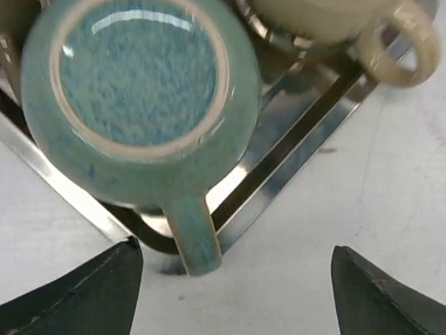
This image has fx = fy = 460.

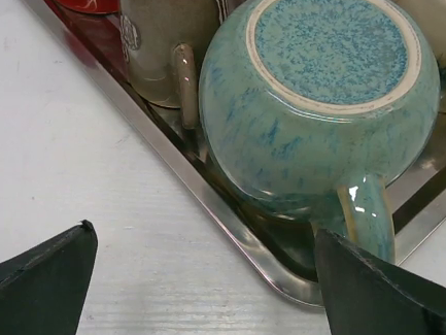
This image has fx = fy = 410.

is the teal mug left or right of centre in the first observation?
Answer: left
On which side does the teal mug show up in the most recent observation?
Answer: right
